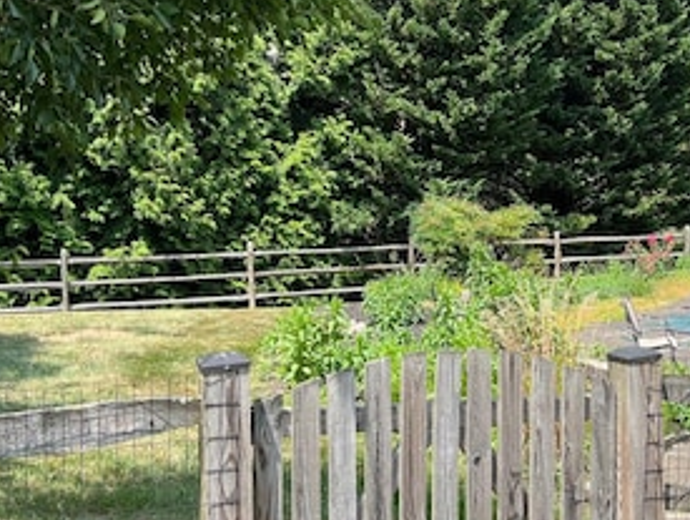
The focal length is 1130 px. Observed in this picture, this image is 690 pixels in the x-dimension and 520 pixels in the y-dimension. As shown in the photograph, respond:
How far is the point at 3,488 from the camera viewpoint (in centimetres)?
710

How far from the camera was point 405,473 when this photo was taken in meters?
3.63

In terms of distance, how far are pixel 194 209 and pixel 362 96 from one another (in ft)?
15.2

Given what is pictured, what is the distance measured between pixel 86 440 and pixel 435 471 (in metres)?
1.07

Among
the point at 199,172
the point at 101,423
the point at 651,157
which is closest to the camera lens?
the point at 101,423

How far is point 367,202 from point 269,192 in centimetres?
223

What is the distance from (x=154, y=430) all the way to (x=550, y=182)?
20.2 meters

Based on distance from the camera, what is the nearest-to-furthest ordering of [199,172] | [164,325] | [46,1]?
[46,1]
[164,325]
[199,172]

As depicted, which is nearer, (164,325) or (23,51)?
(23,51)

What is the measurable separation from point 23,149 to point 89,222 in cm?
156

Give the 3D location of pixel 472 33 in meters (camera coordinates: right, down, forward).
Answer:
(2.50, -4.42, 21.84)

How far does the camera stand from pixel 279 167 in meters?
20.3

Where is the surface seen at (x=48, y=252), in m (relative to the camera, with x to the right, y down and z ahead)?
(-4.71, -0.14, 18.93)

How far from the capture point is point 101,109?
16.3 ft

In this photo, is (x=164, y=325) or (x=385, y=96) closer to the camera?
(x=164, y=325)

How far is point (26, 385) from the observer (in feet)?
36.6

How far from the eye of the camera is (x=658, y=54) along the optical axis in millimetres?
23025

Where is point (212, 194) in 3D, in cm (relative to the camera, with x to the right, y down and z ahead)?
(-222, -112, 1955)

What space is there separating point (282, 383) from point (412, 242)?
10495 millimetres

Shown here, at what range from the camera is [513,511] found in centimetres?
373

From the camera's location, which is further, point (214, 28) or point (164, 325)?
point (164, 325)

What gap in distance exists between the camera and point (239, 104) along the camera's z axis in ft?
64.8

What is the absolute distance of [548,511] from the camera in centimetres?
375
